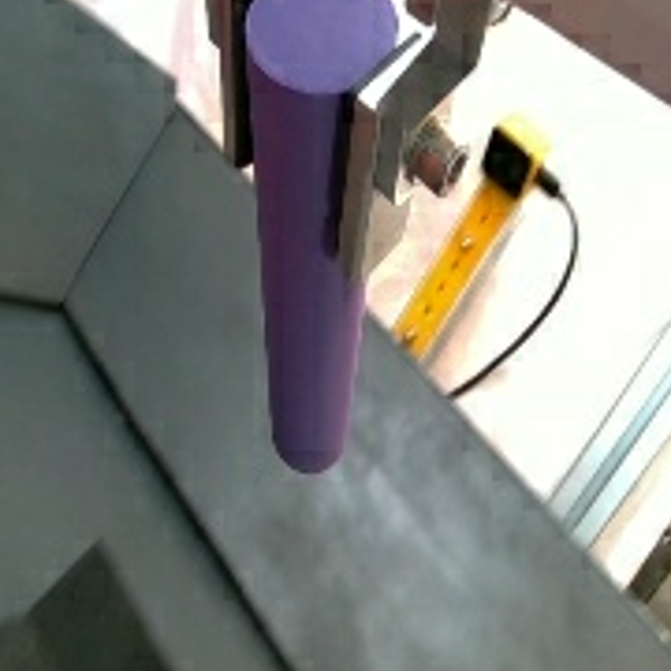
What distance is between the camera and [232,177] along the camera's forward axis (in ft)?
1.819

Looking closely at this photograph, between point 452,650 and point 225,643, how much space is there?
5.76 inches

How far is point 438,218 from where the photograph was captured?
23.67 inches

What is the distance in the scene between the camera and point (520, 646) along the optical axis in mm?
398

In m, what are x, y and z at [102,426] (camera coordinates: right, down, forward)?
(-0.169, 0.050, 0.410)

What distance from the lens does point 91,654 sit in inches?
10.05

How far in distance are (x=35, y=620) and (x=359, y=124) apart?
24.3 centimetres

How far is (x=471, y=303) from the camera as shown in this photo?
57.7 centimetres

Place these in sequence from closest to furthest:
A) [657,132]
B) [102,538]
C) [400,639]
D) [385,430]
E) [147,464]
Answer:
[102,538]
[400,639]
[147,464]
[385,430]
[657,132]

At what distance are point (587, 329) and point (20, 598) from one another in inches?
18.39

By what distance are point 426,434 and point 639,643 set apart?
169mm

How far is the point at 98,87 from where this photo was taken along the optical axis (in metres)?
0.499

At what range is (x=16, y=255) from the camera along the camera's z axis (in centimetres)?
42.4

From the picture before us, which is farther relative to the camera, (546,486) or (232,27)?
(546,486)

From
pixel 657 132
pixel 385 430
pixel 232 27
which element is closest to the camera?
pixel 232 27

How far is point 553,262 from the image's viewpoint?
55.3 cm

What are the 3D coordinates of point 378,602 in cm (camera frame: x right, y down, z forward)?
(2.7, 13.2, 39.6)

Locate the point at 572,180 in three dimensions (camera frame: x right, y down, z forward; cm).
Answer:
(21.2, -10.6, 54.7)

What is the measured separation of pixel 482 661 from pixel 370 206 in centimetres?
33.5

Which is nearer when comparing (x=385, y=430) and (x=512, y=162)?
(x=385, y=430)

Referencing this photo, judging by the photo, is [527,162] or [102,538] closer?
[102,538]

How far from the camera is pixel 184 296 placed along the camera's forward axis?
485mm

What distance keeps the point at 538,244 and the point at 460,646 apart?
291 mm
